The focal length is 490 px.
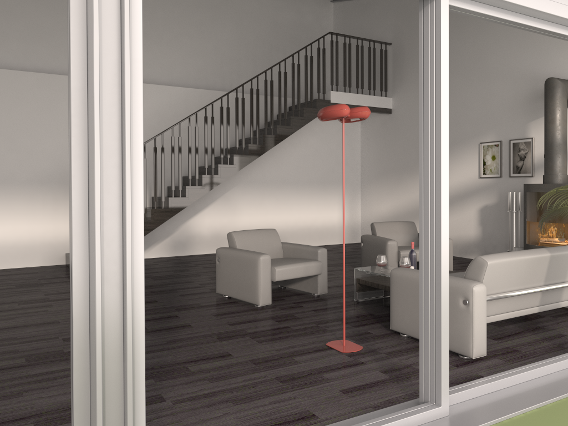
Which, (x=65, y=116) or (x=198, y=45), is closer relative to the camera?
(x=65, y=116)

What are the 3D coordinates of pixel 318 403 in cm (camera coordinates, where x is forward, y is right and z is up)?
(272, 19, -116)

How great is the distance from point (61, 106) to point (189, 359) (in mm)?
5777

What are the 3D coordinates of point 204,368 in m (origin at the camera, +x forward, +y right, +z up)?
(3.27, -0.53, -1.16)

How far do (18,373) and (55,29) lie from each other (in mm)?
7165

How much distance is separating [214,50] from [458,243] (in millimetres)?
6056

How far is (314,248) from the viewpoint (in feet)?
17.8

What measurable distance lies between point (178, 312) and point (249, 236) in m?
1.22

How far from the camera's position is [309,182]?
10100 millimetres

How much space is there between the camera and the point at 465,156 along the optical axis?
832 cm

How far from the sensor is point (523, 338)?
387cm

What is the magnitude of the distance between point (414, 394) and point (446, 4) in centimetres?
214

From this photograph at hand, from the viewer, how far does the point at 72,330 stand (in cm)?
171

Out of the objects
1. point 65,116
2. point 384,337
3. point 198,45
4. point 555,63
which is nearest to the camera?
point 384,337

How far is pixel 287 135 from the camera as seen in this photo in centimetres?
868

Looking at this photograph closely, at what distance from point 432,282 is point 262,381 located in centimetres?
124

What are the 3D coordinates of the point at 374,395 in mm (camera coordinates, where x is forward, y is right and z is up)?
(2820, 520, -1158)

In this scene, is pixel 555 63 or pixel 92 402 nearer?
pixel 92 402

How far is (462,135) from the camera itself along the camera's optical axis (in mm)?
8360

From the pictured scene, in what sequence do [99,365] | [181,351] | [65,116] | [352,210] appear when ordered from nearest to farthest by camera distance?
[99,365], [181,351], [65,116], [352,210]

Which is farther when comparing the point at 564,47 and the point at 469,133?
the point at 469,133

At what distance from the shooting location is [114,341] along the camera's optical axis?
170 centimetres

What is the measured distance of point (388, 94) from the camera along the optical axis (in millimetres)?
9965
